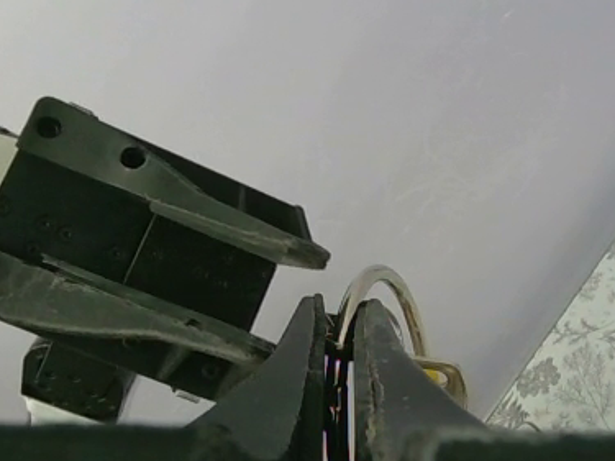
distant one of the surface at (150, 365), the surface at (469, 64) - the surface at (469, 64)
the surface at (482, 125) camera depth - 81.6 centimetres
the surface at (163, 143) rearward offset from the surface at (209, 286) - 51.0 centimetres
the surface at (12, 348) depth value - 77.1 centimetres
